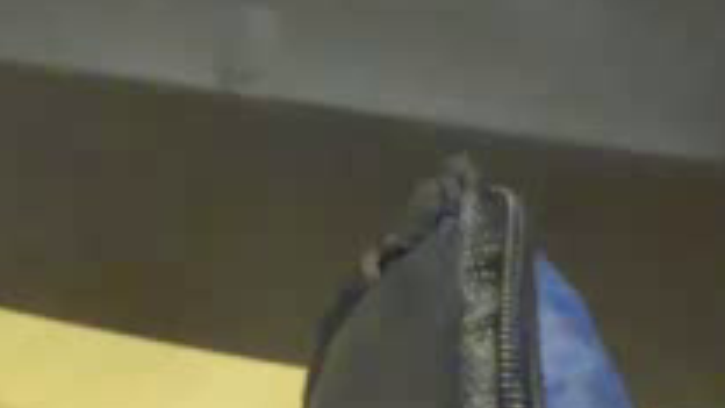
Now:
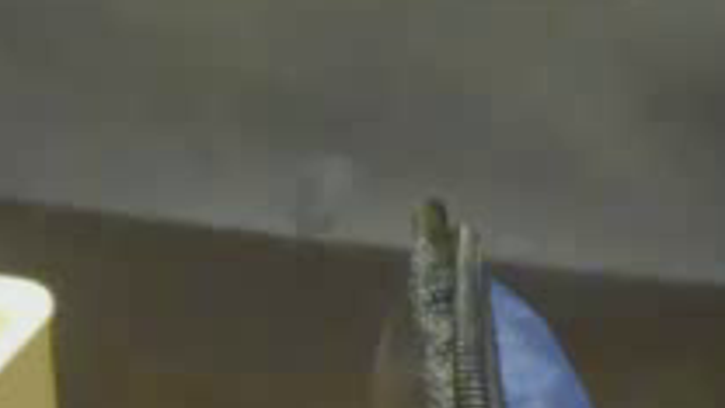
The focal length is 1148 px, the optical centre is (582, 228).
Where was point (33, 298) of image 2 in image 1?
out of view
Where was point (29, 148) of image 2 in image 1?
out of view
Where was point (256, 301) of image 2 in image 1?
[167, 162]
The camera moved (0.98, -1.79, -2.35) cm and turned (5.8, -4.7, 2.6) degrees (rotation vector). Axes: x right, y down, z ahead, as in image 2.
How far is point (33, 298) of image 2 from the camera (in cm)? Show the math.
Same point in image 1: out of view, so can't triangulate
Depth ≈ 47.4 cm
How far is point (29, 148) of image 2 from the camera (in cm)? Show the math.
Same point in image 1: out of view, so can't triangulate
Depth ≈ 68.9 cm
